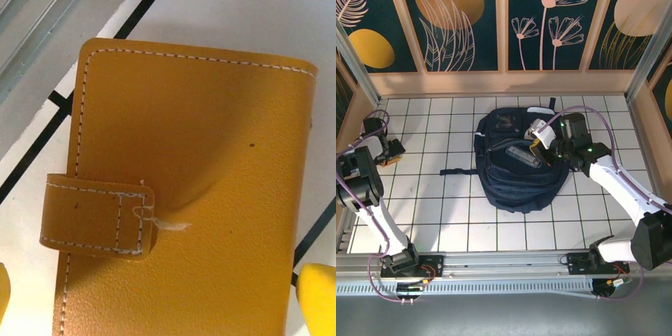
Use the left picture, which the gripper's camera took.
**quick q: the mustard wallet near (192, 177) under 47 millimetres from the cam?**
No

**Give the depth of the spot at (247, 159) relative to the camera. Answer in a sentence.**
The z-distance from the camera to the spot at (247, 159) is 8.7 centimetres.

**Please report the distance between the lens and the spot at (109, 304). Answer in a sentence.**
From the viewpoint of this photo, the spot at (109, 304) is 8.5 centimetres away.

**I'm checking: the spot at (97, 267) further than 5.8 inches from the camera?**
No

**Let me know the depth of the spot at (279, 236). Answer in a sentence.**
The distance from the camera to the spot at (279, 236) is 8.7 centimetres.

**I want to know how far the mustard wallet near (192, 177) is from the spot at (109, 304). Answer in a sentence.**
The actual distance between the mustard wallet near (192, 177) and the spot at (109, 304) is close to 4.5 centimetres.

